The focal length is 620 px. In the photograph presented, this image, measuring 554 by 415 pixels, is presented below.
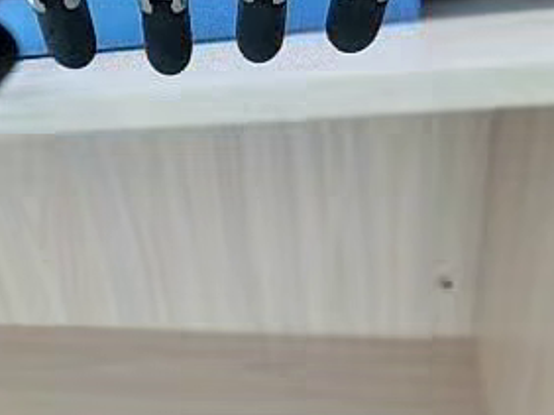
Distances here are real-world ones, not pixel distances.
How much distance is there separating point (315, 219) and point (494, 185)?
0.14 m

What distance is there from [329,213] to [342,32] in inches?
15.06

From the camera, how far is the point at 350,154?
0.51 metres

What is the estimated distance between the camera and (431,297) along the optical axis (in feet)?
1.91

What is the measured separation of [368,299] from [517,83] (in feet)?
1.25

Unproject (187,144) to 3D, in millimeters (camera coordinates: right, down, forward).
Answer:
(-76, -54, 523)

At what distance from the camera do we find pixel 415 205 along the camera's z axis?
0.53 m

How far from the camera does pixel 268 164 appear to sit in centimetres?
52.6

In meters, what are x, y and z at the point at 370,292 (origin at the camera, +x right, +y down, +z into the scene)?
(0.081, 0.076, 0.588)

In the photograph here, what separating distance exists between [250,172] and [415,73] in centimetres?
30.4

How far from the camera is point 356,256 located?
1.862 feet

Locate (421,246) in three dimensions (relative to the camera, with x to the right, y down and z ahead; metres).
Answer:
(0.117, 0.033, 0.554)

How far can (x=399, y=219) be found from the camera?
1.774 feet

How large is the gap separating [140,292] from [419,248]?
0.877ft

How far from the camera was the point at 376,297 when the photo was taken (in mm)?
594

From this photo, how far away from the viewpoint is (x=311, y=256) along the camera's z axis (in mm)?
573

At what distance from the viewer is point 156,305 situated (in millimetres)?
627

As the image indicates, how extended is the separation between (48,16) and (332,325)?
50.2 centimetres
